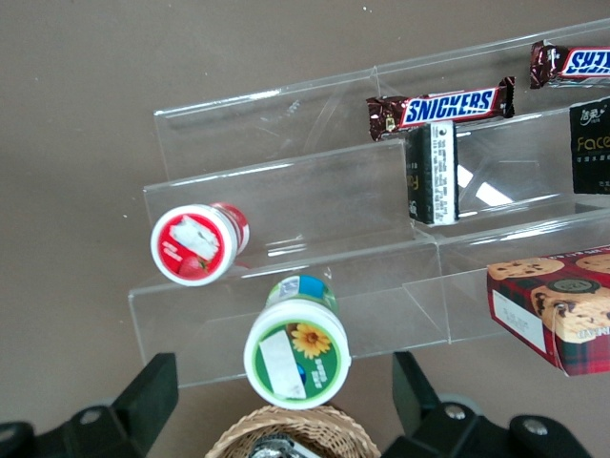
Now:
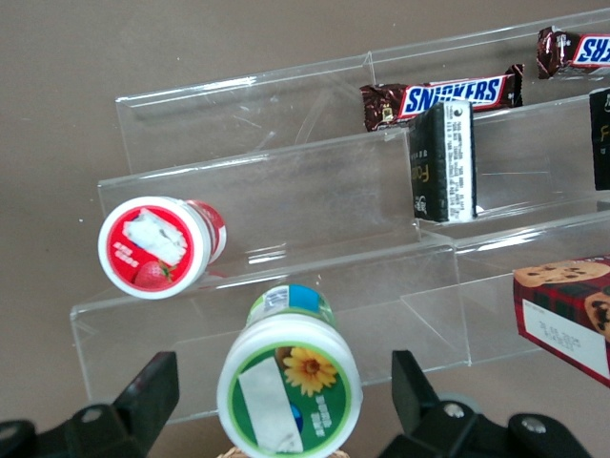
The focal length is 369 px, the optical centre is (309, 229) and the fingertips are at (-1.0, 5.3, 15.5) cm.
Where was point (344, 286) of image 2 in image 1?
[345, 277]
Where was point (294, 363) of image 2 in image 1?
[299, 335]
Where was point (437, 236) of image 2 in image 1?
[425, 235]
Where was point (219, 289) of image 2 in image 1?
[244, 278]
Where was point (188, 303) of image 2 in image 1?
[220, 289]
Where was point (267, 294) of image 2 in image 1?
[282, 282]
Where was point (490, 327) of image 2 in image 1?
[469, 312]
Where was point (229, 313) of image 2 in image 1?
[252, 297]
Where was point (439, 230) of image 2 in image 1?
[428, 230]
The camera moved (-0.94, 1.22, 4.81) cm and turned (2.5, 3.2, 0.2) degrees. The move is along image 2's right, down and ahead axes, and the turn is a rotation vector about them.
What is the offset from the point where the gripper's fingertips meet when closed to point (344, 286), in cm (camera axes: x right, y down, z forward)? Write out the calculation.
Same point in image 1: (345, 277)
Lens distortion: small
With the camera's turn undone = (345, 277) rotated by (-2.5, -3.2, -0.2) degrees = (325, 293)
Shift in x = 325 - 344 = -19 px
Pixels from centre = 325 - 309 = 16 px
Depth = (focal length × move right - pixels from centre × move ahead) / shift = (369 × (-0.94) - 16 × 4.81) / (-19) = (-346.86 - 76.96) / (-19) = -423.82 / (-19) = 22.3 cm
Right of the camera = (x - centre x) × depth / focal length = (344 - 309) × 22.3 / 369 = 2.1 cm
Down from the camera = (y - centre y) × depth / focal length = (286 - 229) × 22.3 / 369 = 3.4 cm
Offset = (right, down, depth) - fingertips = (2.1, 3.4, 22.3) - (-1.0, 5.3, 15.5) = (3.1, -1.9, 6.8) cm
Would closing now pinch that exact spot? no
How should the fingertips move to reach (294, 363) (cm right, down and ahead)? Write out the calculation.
Same point in image 1: (299, 335)
Lens distortion: small
With the camera's turn undone = (299, 335) rotated by (-2.5, -3.2, -0.2) degrees = (278, 353)
Shift in x = 278 - 294 = -16 px
Pixels from centre = 278 - 309 = -31 px
Depth = (focal length × move right - pixels from centre × move ahead) / shift = (369 × (-0.94) - (-31) × 4.81) / (-16) = (-346.86 - (-149.11)) / (-16) = -197.75 / (-16) = 12.4 cm
Right of the camera = (x - centre x) × depth / focal length = (294 - 309) × 12.4 / 369 = -0.5 cm
Down from the camera = (y - centre y) × depth / focal length = (363 - 229) × 12.4 / 369 = 4.5 cm
Offset = (right, down, depth) - fingertips = (-0.5, 4.5, 12.4) - (-1.0, 5.3, 15.5) = (0.5, -0.8, -3.1) cm
Would closing now pinch that exact spot? maybe
